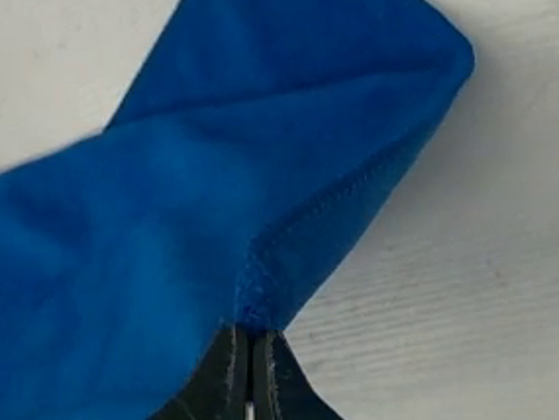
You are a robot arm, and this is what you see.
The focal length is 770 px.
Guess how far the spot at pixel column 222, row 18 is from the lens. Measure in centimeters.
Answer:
Estimated at 33.4 cm.
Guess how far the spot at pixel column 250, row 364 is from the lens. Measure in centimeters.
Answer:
Estimated at 12.0 cm.
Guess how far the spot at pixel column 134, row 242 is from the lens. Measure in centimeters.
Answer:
Estimated at 36.4 cm.
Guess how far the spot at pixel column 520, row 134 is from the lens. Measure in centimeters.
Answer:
Estimated at 29.2 cm.
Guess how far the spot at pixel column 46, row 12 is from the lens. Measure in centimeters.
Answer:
Estimated at 37.6 cm.
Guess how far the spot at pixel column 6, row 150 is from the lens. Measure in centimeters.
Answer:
Estimated at 40.6 cm.
